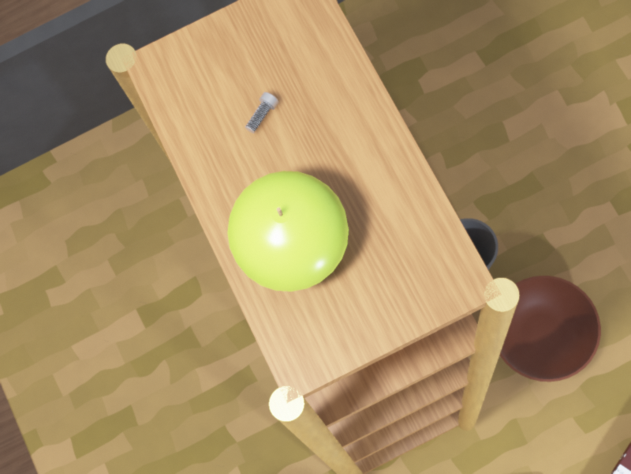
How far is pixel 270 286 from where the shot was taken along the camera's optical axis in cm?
66.4

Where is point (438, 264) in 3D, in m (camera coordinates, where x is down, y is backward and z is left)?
(0.017, -0.696, -0.079)

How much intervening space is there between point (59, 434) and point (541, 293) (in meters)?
0.628

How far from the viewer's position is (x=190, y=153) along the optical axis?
0.734 m

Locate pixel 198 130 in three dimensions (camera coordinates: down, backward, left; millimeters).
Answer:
(-72, -739, 80)

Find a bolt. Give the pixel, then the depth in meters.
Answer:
(262,110), 0.728 meters

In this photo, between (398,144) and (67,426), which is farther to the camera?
(67,426)

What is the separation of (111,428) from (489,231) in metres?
0.529

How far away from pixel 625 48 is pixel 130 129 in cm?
67.1

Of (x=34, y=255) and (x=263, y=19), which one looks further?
(x=34, y=255)

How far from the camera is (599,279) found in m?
1.357

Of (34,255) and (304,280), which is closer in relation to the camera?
(304,280)

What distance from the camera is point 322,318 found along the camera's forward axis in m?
0.693

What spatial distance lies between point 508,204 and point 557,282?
0.129 meters

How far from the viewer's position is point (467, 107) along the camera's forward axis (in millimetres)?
1439

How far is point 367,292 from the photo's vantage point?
0.695 metres

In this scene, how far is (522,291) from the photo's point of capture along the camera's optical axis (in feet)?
4.386

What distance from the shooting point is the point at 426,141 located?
4.696ft
